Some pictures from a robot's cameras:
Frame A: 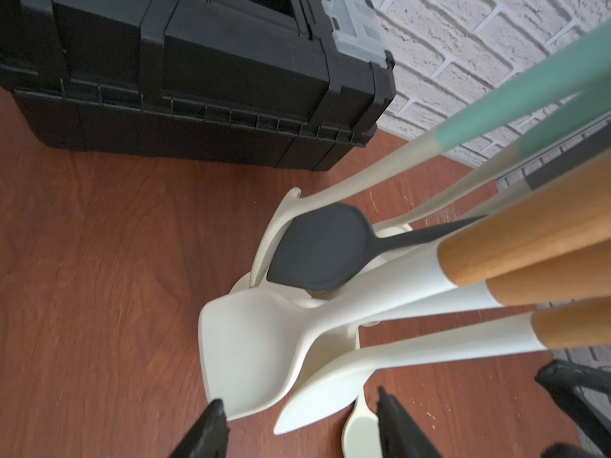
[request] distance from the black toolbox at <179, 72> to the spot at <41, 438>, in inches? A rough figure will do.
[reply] 13
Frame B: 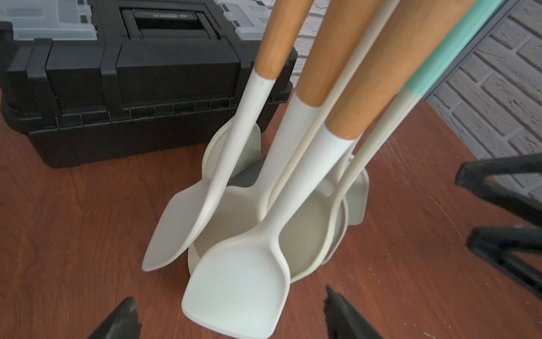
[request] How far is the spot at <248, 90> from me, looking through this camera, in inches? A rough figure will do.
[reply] 6
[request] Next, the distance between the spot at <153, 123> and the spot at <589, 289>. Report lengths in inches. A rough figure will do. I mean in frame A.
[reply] 14
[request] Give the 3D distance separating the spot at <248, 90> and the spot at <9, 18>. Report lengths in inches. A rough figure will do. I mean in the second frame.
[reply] 12
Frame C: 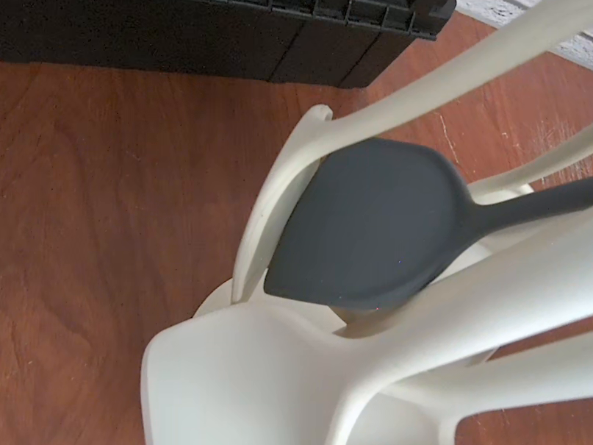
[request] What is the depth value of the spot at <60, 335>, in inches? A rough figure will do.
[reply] 12
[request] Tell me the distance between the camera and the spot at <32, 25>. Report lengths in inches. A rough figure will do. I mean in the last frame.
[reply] 12
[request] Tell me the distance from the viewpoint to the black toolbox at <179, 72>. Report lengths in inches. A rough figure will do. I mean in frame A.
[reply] 10
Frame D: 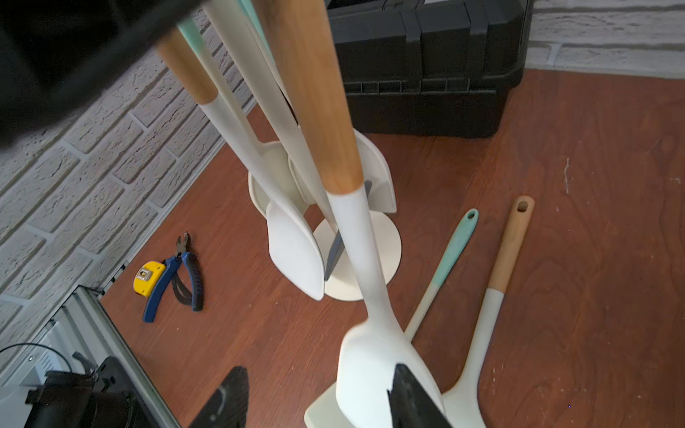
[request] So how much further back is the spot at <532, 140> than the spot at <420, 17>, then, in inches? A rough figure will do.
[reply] 3
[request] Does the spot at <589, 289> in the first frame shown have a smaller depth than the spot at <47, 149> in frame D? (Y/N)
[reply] Y.
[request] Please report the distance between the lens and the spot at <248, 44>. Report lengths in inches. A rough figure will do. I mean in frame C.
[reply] 14
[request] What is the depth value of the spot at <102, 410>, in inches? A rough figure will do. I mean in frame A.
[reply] 10
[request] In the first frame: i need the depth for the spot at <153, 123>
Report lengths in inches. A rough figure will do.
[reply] 12
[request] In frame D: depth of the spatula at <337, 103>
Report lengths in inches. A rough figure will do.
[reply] 4
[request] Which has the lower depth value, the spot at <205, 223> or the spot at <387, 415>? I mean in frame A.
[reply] spot at <387, 415>
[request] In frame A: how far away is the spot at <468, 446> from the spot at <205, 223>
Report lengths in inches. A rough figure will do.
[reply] 20
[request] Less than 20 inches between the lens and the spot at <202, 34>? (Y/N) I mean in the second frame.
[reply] Y.
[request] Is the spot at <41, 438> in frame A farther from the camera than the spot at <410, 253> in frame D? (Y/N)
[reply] N.
